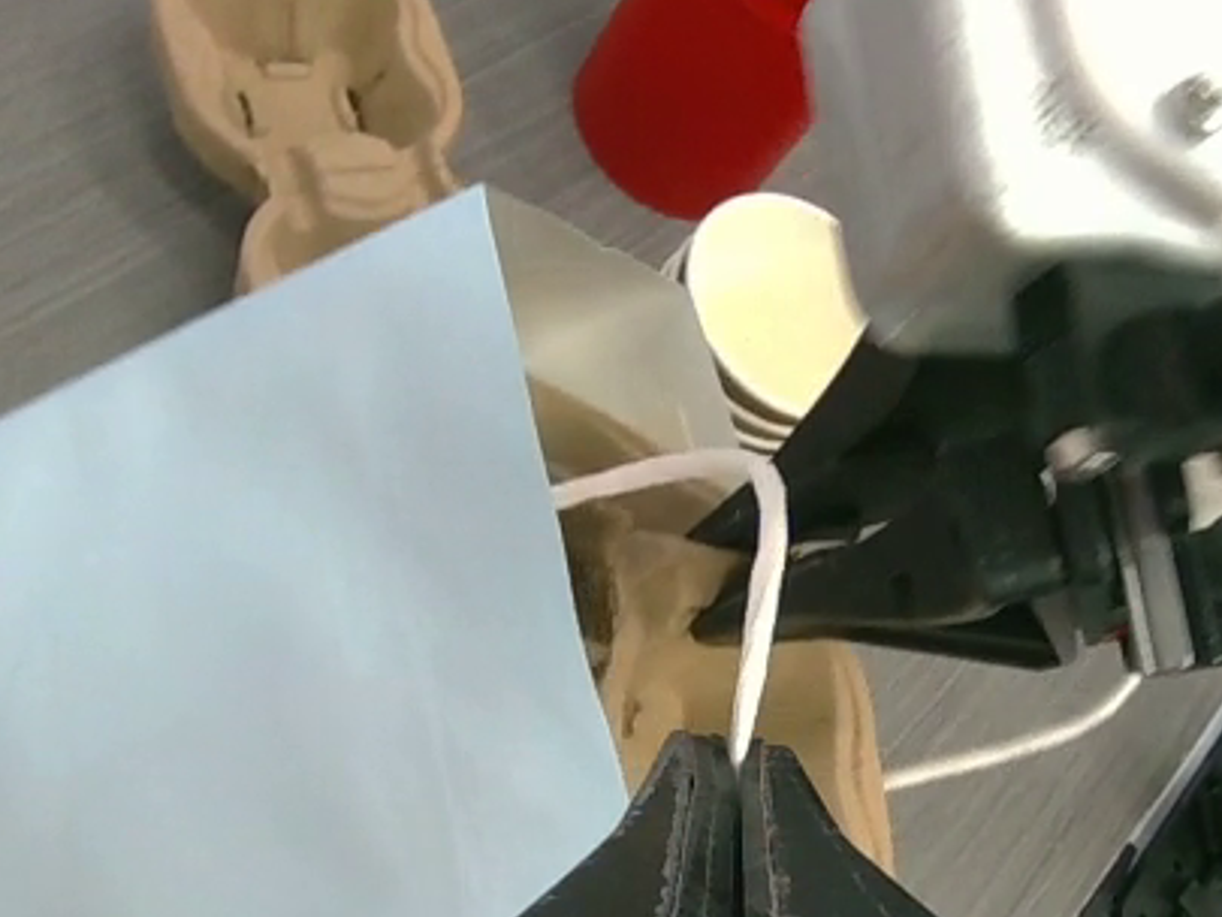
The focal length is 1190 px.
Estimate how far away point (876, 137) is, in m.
0.114
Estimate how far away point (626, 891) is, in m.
0.092
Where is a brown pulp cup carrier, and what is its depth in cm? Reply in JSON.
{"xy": [303, 46], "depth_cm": 48.5}
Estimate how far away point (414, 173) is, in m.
0.464
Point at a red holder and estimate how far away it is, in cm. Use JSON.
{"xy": [689, 92], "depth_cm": 51.7}
